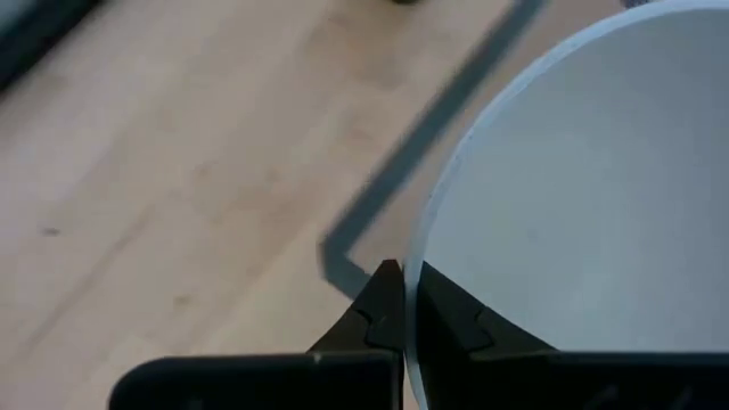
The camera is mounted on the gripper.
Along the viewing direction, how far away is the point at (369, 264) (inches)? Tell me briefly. 12 inches.
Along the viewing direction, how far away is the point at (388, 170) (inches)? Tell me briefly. 12 inches.
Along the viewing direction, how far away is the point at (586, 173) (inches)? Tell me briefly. 5 inches.
